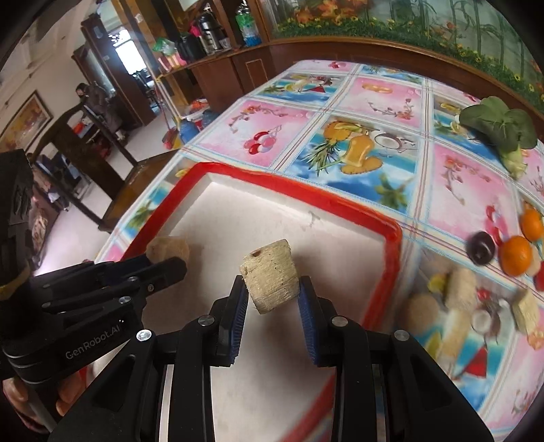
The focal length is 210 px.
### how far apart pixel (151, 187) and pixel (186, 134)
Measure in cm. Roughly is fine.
about 139 centimeters

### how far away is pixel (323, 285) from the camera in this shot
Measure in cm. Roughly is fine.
about 13 centimeters

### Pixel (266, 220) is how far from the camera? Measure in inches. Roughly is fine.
about 7 inches

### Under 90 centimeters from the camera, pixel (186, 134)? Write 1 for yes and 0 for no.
0

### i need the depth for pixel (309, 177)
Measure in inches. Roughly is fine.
about 8 inches

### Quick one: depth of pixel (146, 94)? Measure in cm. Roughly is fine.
about 255 centimeters

